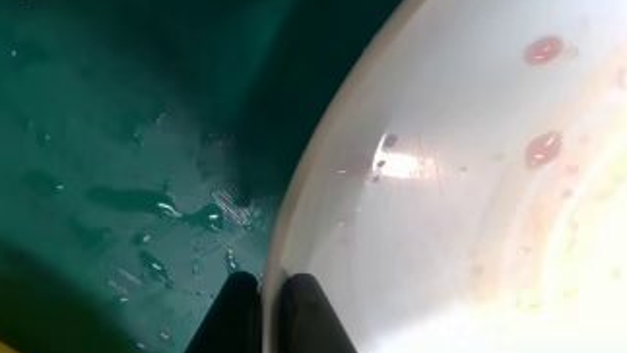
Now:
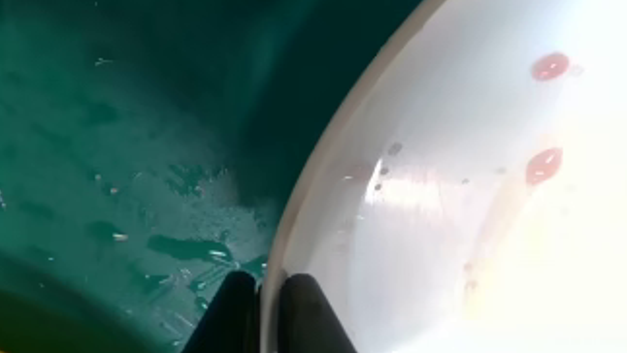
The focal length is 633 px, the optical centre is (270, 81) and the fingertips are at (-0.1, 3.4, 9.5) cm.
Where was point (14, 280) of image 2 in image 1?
out of view
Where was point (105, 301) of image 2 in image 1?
[44, 256]
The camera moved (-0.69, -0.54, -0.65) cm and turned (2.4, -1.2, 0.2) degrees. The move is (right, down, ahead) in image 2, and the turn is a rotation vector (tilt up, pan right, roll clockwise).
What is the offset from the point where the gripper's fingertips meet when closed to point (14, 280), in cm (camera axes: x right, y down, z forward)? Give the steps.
Same point in image 1: out of view, so can't triangulate
Estimated depth ≈ 11.8 cm
Right of the camera = (x − centre x) × depth ÷ focal length = (14 − 270) × 11.8 ÷ 633 = -4.8 cm
Down from the camera = (y − centre y) × depth ÷ focal length = (280 − 81) × 11.8 ÷ 633 = 3.7 cm
Offset = (right, down, depth) − fingertips = (-4.8, 3.7, 11.8) − (-0.1, 3.4, 9.5) = (-4.7, 0.3, 2.3) cm
Between the fingers? no
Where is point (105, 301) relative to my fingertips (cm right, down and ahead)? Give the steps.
Same point in image 1: (44, 256)
Lens distortion: small
Corrected for the turn = (44, 256) rotated by (-2.4, 1.2, -0.2) degrees = (57, 284)
Parallax in x = 57 − 105 = -48 px
Pixels from centre = 57 − 270 = -213 px
Depth = (focal length × move right − pixels from centre × move ahead) ÷ parallax = (633 × (-0.69) − (-213) × (-0.65)) ÷ (-48) = (-436.77 − 138.45) ÷ (-48) = -575.22 ÷ (-48) = 12.0 cm
Right of the camera = (x − centre x) × depth ÷ focal length = (105 − 270) × 12.0 ÷ 633 = -3.1 cm
Down from the camera = (y − centre y) × depth ÷ focal length = (301 − 81) × 12.0 ÷ 633 = 4.2 cm
Offset = (right, down, depth) − fingertips = (-3.1, 4.2, 12.0) − (-0.1, 3.4, 9.5) = (-3.0, 0.8, 2.5) cm
Between the fingers? no
